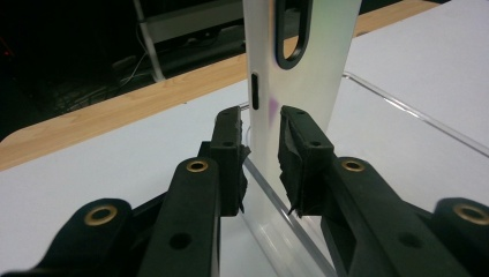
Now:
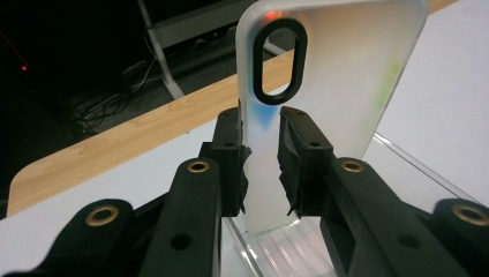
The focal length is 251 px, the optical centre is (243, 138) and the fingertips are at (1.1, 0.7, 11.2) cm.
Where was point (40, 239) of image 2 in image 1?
[30, 192]
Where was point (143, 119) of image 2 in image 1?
[138, 94]
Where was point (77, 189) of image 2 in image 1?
[71, 150]
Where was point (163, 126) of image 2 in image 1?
[159, 99]
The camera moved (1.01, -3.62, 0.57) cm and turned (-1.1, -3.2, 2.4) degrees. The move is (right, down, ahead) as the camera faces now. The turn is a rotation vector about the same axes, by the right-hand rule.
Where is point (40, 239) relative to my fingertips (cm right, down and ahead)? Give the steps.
Match in image 1: (30, 192)
Lens distortion: small
Corrected for the turn = (30, 192) rotated by (1.1, 3.2, -2.4) degrees = (56, 193)
Disparity in y = 193 - 239 = -46 px
Pixels from centre = 193 - 138 = 55 px
Depth = (focal length * move down - pixels from centre * move ahead) / disparity = (251 * (-3.62) - 55 * 0.57) / (-46) = (-908.62 - 31.35) / (-46) = -939.97 / (-46) = 20.4 cm
Right of the camera ≈ -16.7 cm
Down from the camera ≈ 8.4 cm
Offset = (right, down, depth) - fingertips = (-16.7, 8.4, 20.4) - (1.1, 0.7, 11.2) = (-17.8, 7.7, 9.2) cm
Between the fingers? no
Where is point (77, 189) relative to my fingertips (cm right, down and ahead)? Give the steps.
Match in image 1: (71, 150)
Lens distortion: small
Corrected for the turn = (71, 150) rotated by (1.1, 3.2, -2.4) degrees = (92, 151)
Disparity in y = 151 - 189 = -38 px
Pixels from centre = 151 - 138 = 13 px
Depth = (focal length * move down - pixels from centre * move ahead) / disparity = (251 * (-3.62) - 13 * 0.57) / (-38) = (-908.62 - 7.41) / (-38) = -916.03 / (-38) = 24.1 cm
Right of the camera ≈ -16.1 cm
Down from the camera ≈ 5.0 cm
Offset = (right, down, depth) - fingertips = (-16.1, 5.0, 24.1) - (1.1, 0.7, 11.2) = (-17.2, 4.3, 12.9) cm
Between the fingers? no
